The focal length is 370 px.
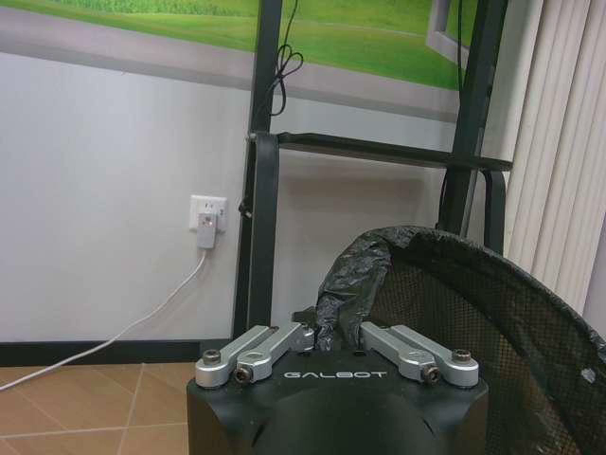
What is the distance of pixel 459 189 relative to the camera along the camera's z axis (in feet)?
3.07

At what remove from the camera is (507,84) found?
36.53 inches

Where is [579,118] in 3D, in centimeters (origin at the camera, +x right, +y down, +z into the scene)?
(70.7, -29.6, 94.7)

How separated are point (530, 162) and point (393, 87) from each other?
398 mm

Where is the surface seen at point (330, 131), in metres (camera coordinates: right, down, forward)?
(0.068, -0.259, 0.947)

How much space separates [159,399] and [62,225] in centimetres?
44.8

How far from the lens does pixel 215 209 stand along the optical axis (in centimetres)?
90.5

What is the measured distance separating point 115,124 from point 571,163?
1.13 metres

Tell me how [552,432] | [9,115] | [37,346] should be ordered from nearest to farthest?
[552,432] → [9,115] → [37,346]

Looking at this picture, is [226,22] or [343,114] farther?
[343,114]

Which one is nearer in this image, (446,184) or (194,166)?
(194,166)

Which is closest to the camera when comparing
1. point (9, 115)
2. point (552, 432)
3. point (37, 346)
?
point (552, 432)

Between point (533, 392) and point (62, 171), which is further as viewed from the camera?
point (62, 171)

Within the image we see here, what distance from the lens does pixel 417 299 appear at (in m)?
0.28

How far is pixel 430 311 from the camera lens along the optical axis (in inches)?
11.09

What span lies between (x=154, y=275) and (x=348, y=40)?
75.0 cm

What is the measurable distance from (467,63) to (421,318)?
913mm

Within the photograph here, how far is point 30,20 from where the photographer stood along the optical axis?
74.7cm

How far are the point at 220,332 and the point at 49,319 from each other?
40.0 centimetres

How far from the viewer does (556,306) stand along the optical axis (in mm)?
255

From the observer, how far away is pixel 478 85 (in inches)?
34.99

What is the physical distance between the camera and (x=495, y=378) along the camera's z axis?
0.891ft

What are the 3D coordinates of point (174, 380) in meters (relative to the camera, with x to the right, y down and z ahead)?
(-0.311, 0.354, 0.888)
